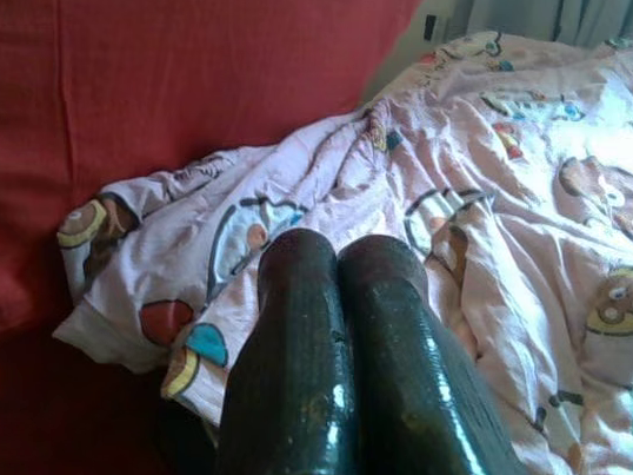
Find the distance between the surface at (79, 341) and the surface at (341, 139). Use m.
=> 0.489 m
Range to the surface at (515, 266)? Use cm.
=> 49.3 cm
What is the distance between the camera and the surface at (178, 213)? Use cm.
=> 55.1 cm
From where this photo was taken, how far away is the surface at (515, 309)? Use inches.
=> 17.8 in
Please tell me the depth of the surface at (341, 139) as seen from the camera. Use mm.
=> 777 mm
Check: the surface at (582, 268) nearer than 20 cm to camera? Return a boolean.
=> false
